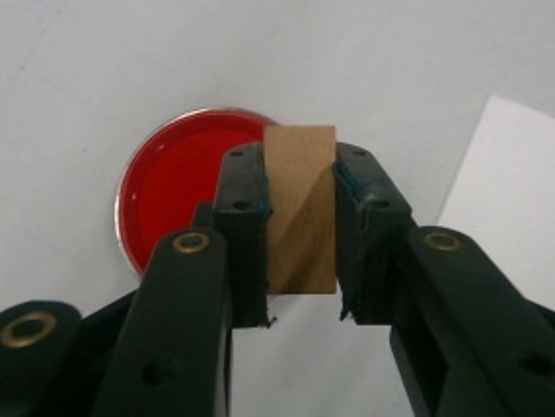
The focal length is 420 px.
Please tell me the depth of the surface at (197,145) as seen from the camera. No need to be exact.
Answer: approx. 17 cm
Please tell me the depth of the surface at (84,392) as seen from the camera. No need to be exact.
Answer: approx. 6 cm
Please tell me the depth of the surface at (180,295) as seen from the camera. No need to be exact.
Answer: approx. 6 cm
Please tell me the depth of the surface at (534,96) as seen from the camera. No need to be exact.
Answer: approx. 18 cm
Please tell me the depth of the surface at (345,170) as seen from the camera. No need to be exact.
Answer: approx. 10 cm
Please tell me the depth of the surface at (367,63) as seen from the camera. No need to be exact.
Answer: approx. 18 cm
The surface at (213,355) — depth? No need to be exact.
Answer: approx. 5 cm
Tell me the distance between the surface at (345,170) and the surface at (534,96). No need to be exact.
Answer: approx. 13 cm
